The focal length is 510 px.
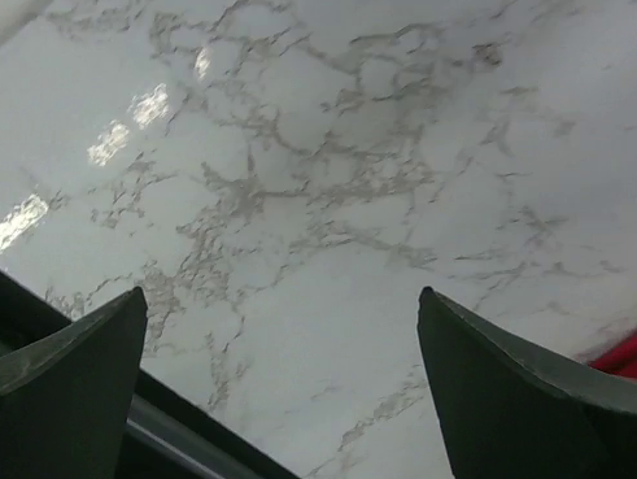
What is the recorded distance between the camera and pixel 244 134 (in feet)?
0.667

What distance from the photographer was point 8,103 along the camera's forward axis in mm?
185

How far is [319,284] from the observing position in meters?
0.254

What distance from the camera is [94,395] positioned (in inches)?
4.17

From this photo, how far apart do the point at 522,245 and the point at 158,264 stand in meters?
0.175

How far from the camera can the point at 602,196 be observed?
0.239 m

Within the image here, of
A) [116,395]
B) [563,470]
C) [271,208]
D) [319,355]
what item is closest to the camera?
[563,470]

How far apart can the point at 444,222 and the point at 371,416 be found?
0.147m

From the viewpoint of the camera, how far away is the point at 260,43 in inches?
7.21

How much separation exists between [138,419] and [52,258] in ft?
0.425

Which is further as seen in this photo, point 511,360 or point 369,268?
point 369,268

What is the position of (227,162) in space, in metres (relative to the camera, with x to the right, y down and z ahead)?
(-0.038, -0.032, 0.210)

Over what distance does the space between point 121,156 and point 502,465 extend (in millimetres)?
175

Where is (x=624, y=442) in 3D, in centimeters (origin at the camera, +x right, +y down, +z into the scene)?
(3.6, 2.4, 6.1)

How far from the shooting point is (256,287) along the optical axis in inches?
9.86

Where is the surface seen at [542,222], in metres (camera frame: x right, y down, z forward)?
(0.105, -0.008, 0.245)

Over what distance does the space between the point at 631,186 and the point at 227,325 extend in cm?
20.3

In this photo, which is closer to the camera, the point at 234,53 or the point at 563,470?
the point at 563,470

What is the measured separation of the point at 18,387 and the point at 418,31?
17.0 centimetres

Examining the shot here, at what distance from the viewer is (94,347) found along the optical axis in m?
0.106

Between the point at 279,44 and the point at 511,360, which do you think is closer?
the point at 511,360

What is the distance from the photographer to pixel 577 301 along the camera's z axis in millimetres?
278

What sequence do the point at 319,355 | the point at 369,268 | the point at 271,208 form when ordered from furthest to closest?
the point at 319,355 → the point at 369,268 → the point at 271,208
